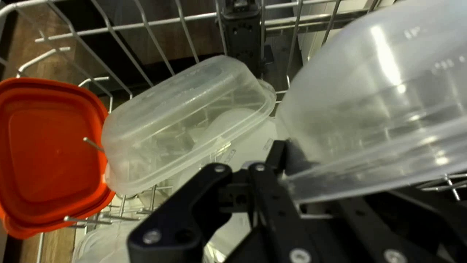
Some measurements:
In this photo, the way the orange lid at (x=52, y=112) must go, left or right, to reach the frosted container at (x=154, y=126) is right.
With the dishwasher rack at (x=300, y=24) as the reference, the frosted container at (x=154, y=126) lies to the left in the picture.
Looking at the image, the dishwasher rack at (x=300, y=24) is positioned relative to the orange lid at (x=52, y=112) in this vertical direction: up.
In image terms, the vertical direction the dishwasher rack at (x=300, y=24) must move to reach the frosted container at (x=154, y=126) is down.
